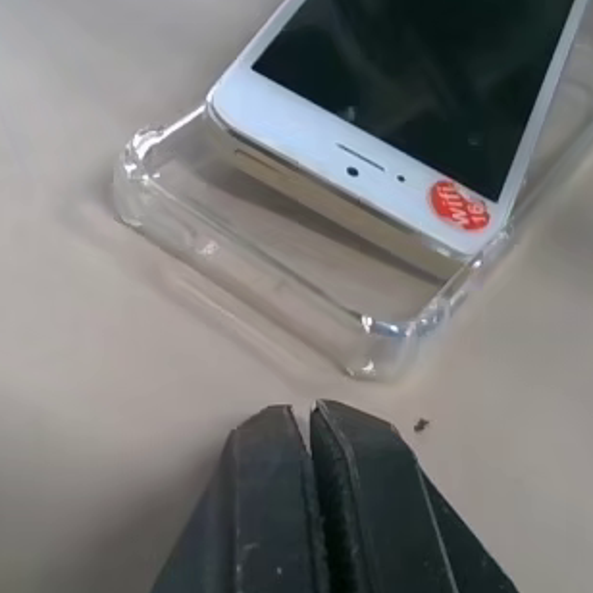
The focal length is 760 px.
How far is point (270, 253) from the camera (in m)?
0.127
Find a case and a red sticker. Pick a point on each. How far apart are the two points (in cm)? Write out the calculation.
Case: pixel (307, 278), depth ≈ 12.6 cm
Red sticker: pixel (457, 206), depth ≈ 12.5 cm
Offset across the image ≈ 2.8 cm
Depth offset = 12.6 − 12.5 = 0.1 cm
Distance = √(offset across the image² + depth offset²) = √(2.8² + 0.1²) = 2.8 cm
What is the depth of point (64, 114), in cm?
13.5
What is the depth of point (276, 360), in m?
0.119
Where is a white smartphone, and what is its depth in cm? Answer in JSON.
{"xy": [362, 118], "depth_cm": 13.1}
